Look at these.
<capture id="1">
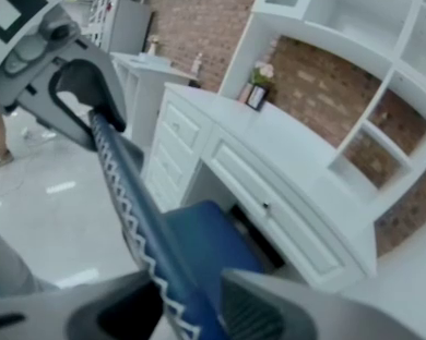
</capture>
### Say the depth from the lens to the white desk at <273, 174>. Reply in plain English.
Looks like 42.8 cm.

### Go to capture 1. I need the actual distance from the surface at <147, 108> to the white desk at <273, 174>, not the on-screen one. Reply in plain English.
My estimate is 127.8 cm.

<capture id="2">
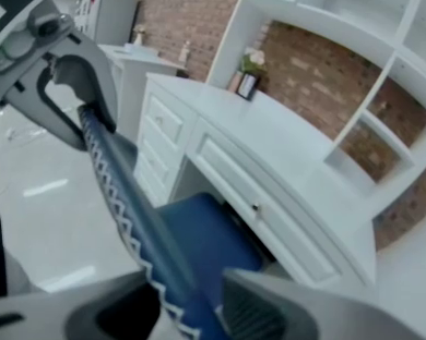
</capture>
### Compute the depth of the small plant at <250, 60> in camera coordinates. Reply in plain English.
The small plant at <250, 60> sits about 84.9 cm away.

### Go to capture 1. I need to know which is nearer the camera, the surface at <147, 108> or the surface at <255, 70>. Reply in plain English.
The surface at <255, 70> is closest.

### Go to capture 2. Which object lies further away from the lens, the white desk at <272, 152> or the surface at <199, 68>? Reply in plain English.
The surface at <199, 68>.

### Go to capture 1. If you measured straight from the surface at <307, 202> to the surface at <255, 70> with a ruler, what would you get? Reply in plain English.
My estimate is 91.9 cm.

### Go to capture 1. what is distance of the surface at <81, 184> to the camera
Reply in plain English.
The depth is 90.5 cm.

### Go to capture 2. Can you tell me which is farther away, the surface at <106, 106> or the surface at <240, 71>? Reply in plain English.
The surface at <240, 71> is the farther one.

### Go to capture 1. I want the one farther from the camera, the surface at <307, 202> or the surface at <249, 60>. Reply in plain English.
The surface at <249, 60> is deeper.

